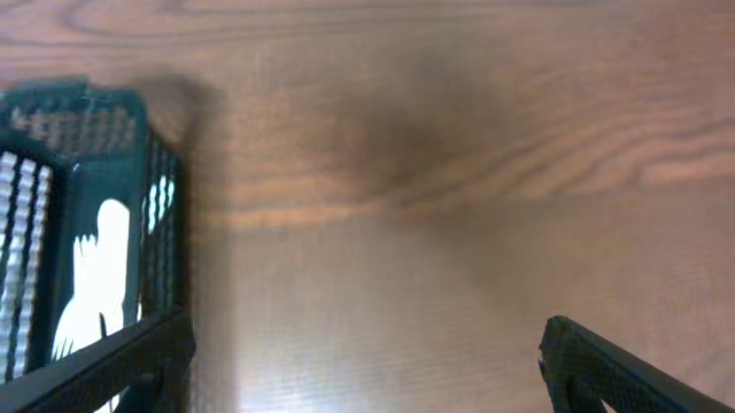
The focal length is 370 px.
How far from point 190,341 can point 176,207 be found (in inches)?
9.49

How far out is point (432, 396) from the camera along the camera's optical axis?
0.280 meters

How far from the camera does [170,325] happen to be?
0.281 feet

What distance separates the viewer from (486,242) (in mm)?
311

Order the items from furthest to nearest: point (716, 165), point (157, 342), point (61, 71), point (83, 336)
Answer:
point (61, 71), point (716, 165), point (83, 336), point (157, 342)

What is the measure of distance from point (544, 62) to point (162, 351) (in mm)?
388

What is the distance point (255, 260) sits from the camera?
30.9cm

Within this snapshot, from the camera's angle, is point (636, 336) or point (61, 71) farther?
point (61, 71)

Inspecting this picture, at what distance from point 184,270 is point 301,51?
22.9cm

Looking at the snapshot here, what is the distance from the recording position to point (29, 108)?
0.854 ft

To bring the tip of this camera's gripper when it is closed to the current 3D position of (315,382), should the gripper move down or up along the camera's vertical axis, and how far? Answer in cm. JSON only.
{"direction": "down", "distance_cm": 10.1}

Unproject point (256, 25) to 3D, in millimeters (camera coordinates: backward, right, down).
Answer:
(-371, -108, -180)

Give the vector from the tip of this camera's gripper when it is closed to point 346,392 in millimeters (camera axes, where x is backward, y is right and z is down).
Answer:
(-187, -13, 108)

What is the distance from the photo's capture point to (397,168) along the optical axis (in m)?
0.329

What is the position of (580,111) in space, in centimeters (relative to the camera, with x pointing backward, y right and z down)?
(-34.1, 19.9, -8.6)

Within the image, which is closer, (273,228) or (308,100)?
(273,228)

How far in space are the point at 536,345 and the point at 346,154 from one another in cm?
22.1

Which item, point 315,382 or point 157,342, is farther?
point 315,382

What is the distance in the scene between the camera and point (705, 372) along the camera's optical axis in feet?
0.922

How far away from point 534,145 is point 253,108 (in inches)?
10.21

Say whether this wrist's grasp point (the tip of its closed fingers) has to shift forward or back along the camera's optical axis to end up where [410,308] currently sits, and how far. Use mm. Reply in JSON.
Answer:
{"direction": "forward", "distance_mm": 203}

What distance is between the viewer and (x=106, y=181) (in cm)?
32.2

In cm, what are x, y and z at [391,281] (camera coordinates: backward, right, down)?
(-30.3, 2.2, 6.2)

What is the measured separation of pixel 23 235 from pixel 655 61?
56.5cm

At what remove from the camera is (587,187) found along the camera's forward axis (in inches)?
12.68

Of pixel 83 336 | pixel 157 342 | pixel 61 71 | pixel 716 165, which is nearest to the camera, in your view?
pixel 157 342

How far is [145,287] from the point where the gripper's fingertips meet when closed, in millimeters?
206
